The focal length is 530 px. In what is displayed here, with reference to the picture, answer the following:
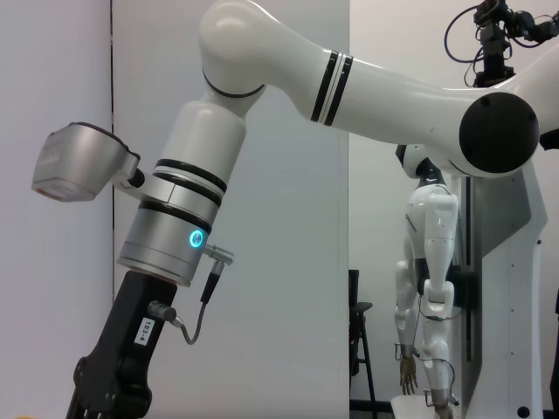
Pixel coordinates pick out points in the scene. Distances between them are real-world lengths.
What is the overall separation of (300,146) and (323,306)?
26.7cm

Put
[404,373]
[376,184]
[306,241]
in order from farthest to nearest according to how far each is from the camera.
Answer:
[376,184]
[404,373]
[306,241]

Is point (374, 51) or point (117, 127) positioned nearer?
point (117, 127)

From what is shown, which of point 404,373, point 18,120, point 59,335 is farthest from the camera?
point 404,373

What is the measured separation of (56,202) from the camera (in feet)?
2.452

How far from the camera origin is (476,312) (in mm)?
1984

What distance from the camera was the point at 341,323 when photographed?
871 millimetres

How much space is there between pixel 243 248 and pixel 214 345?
0.569 feet

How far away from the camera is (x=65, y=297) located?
782mm

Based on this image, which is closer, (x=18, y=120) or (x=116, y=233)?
(x=18, y=120)

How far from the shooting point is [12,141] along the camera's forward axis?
0.640 meters

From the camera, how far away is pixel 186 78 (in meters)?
0.888

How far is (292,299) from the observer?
88.4 centimetres

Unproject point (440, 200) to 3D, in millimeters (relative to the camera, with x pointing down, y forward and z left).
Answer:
(-41, 1909, -596)

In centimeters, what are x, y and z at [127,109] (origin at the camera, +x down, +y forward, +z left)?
(-17.4, 90.6, 24.7)

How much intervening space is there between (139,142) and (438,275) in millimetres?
1301

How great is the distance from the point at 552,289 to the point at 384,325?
84.3cm

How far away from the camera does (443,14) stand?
8.408ft

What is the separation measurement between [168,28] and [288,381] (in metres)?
0.618

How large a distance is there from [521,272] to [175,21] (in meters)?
1.594

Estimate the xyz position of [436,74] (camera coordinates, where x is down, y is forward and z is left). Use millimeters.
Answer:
(-666, 2600, -788)

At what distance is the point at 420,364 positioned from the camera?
94.83 inches
